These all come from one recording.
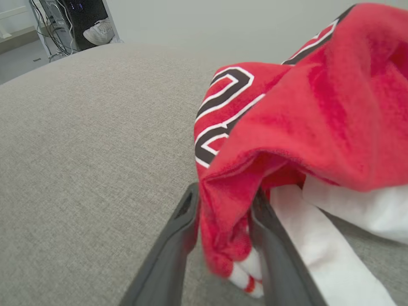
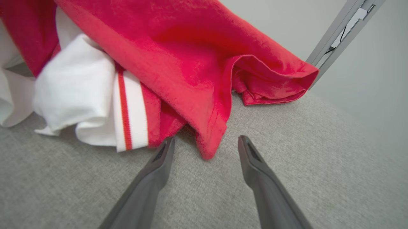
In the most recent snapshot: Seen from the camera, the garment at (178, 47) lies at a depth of 4.9 inches.
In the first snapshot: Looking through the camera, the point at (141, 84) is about 11.0 inches away.
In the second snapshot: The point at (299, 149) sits 5.8 inches from the camera.
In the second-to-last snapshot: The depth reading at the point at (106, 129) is 8.3 inches.
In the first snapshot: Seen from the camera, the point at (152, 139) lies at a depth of 7.5 inches.
